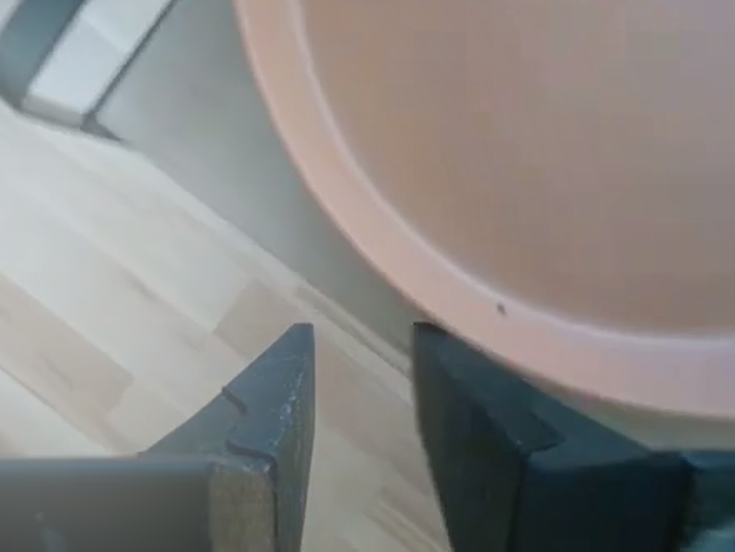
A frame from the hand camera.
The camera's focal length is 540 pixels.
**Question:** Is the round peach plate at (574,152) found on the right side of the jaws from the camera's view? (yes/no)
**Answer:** yes

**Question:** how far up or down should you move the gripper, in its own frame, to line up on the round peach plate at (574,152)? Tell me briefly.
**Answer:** Target offset 0.035 m up.

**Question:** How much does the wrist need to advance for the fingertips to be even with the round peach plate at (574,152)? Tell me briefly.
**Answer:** Still 0.022 m.

